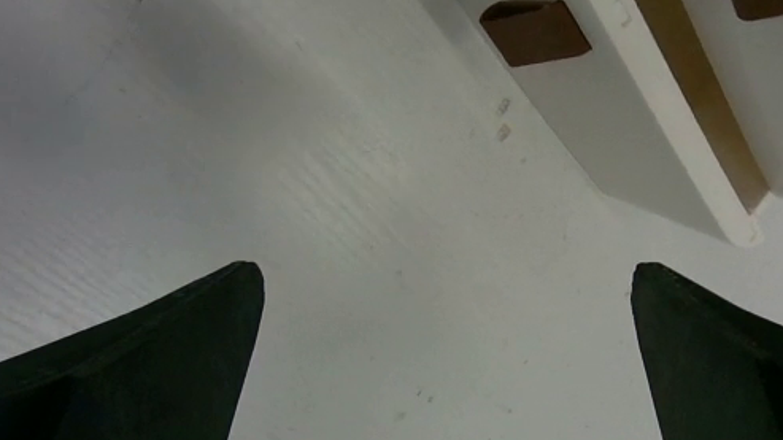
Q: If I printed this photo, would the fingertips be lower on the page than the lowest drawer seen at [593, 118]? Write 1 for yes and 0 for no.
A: 1
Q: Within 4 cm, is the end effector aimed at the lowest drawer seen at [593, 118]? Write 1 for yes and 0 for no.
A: 0
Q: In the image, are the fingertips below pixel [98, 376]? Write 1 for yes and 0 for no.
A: 0
